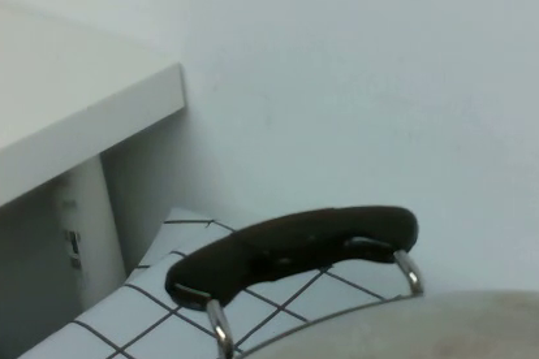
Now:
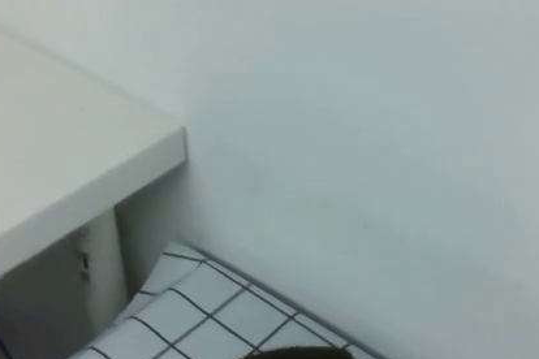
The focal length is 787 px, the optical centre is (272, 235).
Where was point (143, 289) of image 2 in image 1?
[142, 263]
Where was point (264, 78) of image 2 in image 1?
out of view
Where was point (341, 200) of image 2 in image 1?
[378, 109]
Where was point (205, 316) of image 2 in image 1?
hidden
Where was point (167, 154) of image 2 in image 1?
[163, 93]
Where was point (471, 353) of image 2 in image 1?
out of view
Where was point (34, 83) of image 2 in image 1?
[5, 36]
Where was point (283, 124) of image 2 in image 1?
[297, 21]
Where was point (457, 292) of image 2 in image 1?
out of view
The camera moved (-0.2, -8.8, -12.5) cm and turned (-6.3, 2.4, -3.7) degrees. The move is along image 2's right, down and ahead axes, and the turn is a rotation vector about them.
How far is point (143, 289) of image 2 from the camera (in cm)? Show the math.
Match in image 1: (142, 263)
Lens distortion: small
Corrected for the turn = (142, 263) rotated by (6.3, -2.4, 3.7) degrees = (109, 167)
Disparity in y = 167 - 289 = -122 px
Pixels from centre = 167 - 235 = -68 px
Depth = (focal length * move down - pixels from centre * move ahead) / disparity = (787 * (-8.8) - (-68) * (-12.5)) / (-122) = (-6925.6 - 850) / (-122) = -7775.6 / (-122) = 63.7 cm
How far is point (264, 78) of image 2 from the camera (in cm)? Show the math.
Match in image 1: out of view, so can't triangulate
Depth by eye: about 53.8 cm
